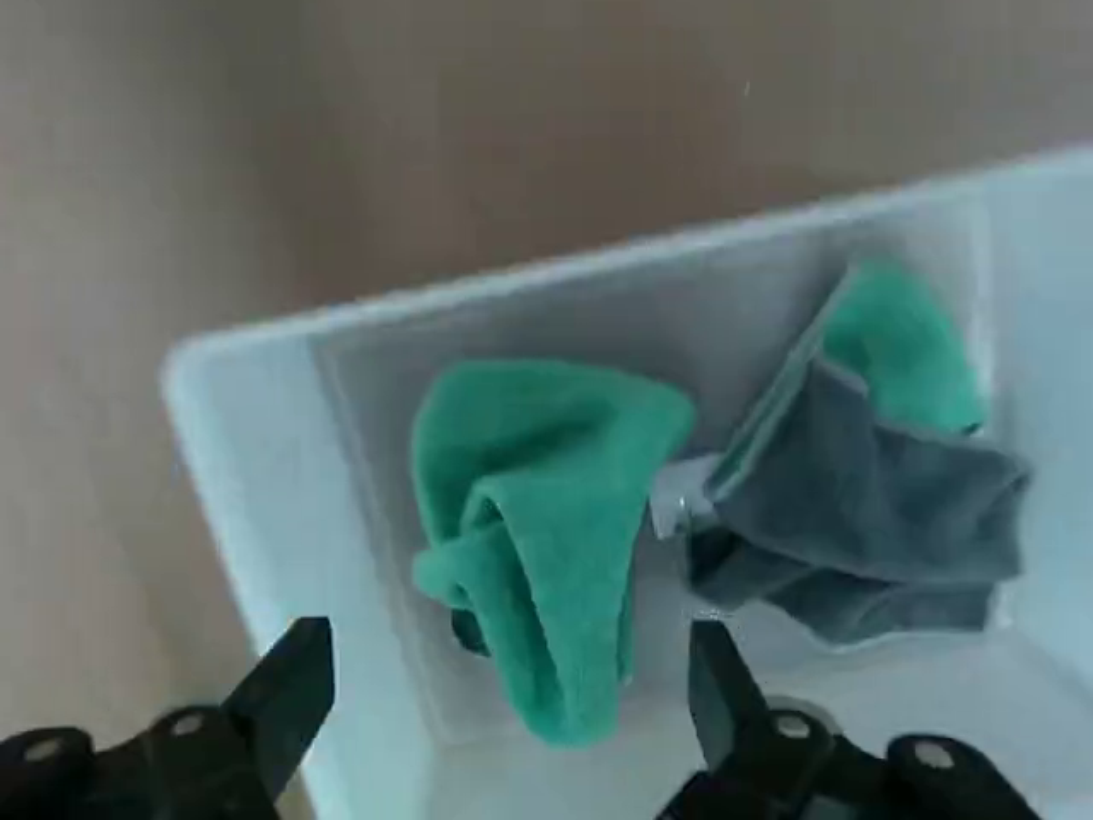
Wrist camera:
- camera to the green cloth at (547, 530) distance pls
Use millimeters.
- The depth is 248 millimeters.
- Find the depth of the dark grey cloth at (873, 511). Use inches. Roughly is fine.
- Roughly 10 inches from the viewpoint.
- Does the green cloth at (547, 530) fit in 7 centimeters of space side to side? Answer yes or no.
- No
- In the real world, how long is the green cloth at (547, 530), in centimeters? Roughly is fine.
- Around 12 centimeters, longest side.
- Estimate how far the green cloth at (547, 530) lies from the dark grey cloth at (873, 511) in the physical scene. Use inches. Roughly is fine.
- Looks like 5 inches.
